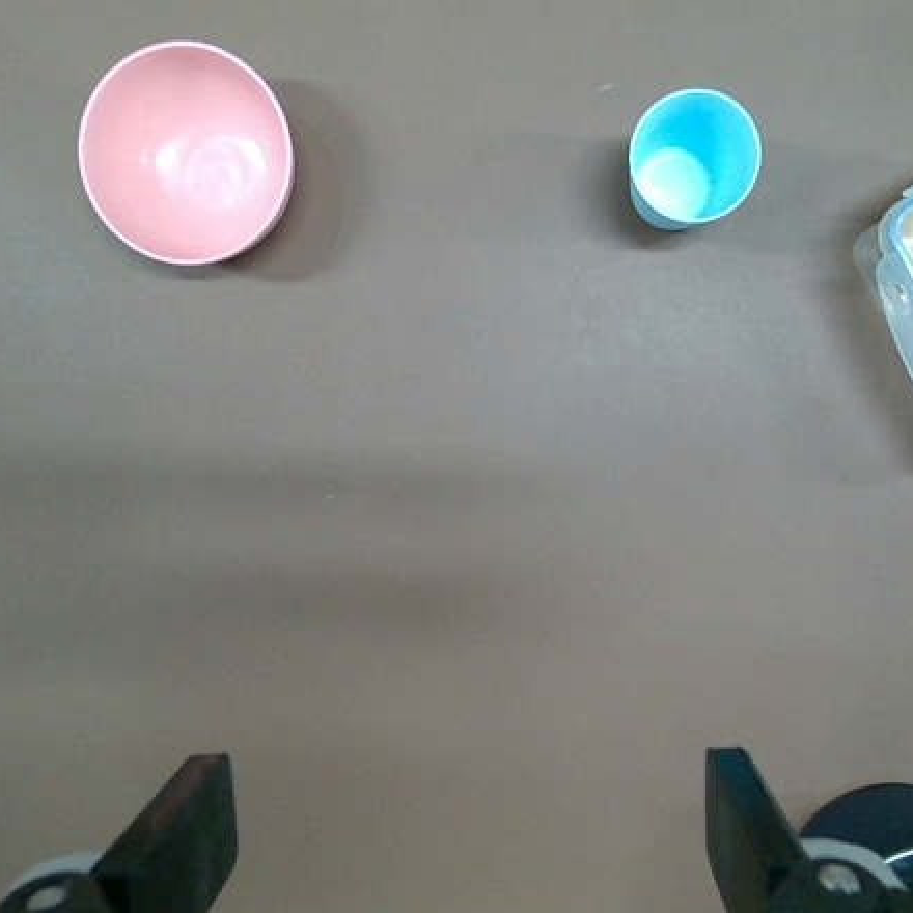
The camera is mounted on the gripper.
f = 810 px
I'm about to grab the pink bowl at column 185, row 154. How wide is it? 0.130 meters.
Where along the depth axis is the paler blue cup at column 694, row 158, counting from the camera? 0.545 meters.
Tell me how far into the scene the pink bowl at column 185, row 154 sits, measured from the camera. 0.540 meters.
